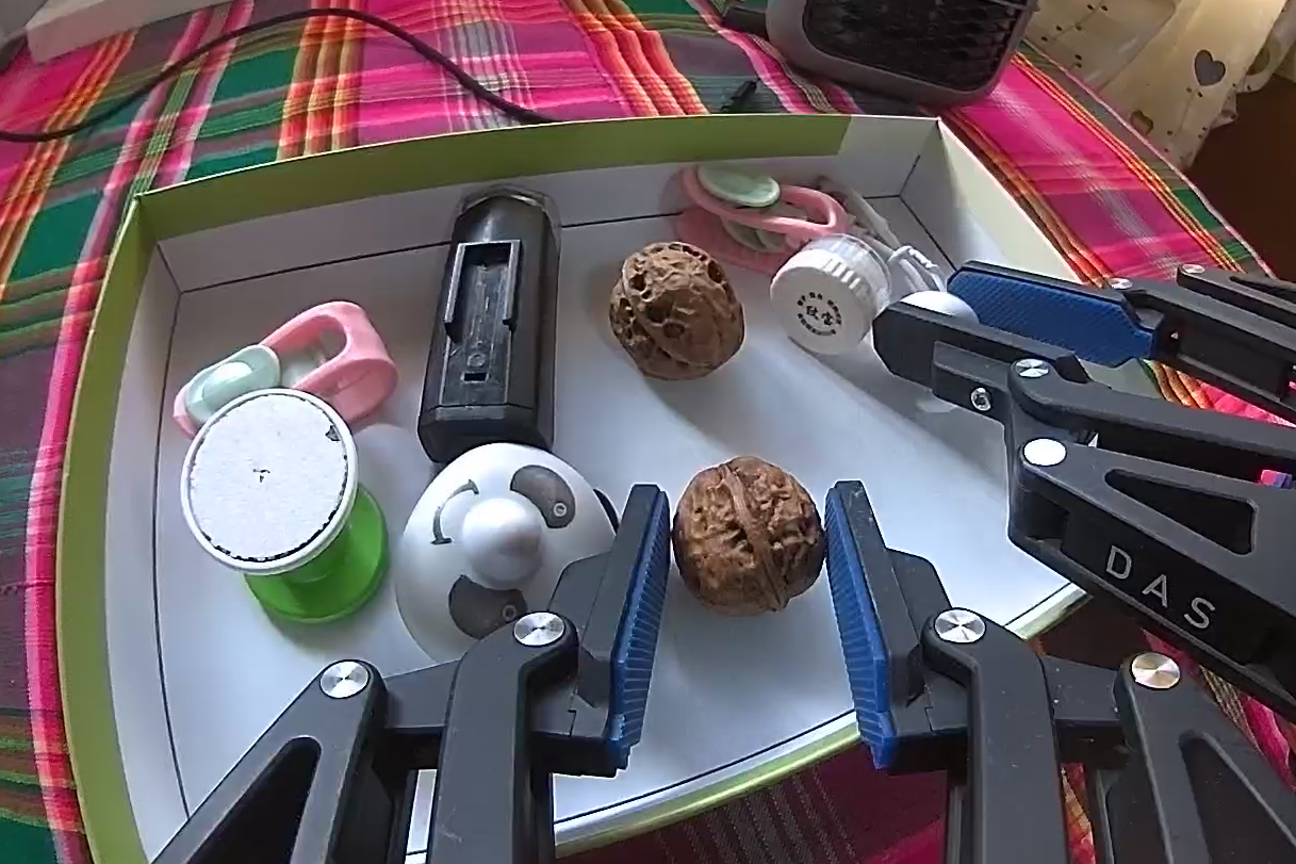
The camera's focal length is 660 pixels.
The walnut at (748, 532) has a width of 0.026 m.
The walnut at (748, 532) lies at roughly 0.108 m from the camera.
